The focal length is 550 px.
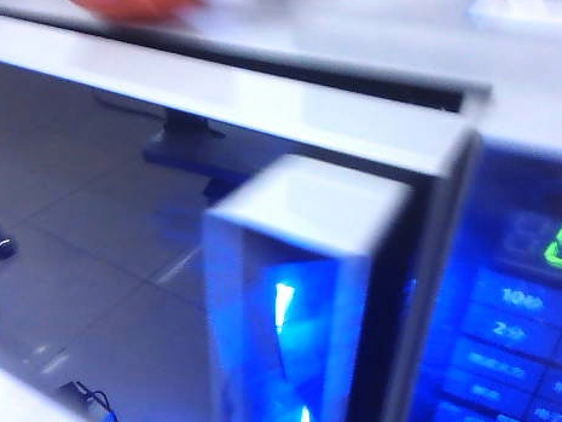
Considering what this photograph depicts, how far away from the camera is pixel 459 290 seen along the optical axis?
0.584ft

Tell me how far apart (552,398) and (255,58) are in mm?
153

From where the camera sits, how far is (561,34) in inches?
8.57

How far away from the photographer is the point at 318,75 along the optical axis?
0.644 feet

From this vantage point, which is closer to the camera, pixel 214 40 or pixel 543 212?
pixel 543 212

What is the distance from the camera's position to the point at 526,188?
5.96 inches

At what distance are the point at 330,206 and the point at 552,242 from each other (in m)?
0.066

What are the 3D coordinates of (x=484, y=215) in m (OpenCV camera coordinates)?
(0.058, 0.001, 0.161)

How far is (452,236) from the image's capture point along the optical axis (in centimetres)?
16.8

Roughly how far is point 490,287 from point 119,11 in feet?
0.519

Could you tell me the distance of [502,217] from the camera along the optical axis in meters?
0.159

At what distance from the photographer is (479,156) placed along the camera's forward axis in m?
0.154

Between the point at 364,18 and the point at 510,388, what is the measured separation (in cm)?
15.1

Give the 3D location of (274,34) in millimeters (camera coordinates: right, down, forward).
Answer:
(-2, -68, 215)

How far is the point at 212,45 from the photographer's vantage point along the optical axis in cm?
21.0

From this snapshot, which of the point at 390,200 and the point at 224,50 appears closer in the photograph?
the point at 390,200

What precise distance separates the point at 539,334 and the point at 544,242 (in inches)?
1.31

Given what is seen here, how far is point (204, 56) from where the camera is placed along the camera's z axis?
21.2 centimetres

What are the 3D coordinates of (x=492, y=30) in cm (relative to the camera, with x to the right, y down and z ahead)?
(8.1, -7.0, 22.1)

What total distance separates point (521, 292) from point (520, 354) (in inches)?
0.98
